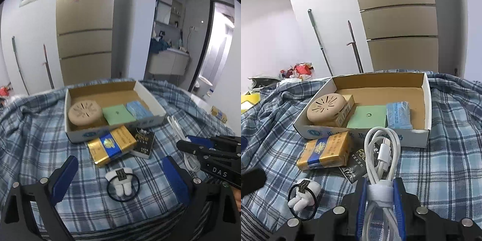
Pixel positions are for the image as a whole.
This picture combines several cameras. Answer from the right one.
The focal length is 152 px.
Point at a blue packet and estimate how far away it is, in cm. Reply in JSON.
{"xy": [399, 117], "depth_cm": 23.0}
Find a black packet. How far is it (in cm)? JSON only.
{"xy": [356, 165], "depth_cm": 19.6}
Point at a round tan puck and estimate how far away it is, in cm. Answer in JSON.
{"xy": [326, 110], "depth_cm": 25.7}
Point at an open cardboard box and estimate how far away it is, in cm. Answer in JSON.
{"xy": [428, 111], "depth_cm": 22.3}
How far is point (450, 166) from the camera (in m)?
0.194
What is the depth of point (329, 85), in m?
0.348
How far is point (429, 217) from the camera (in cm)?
7.0
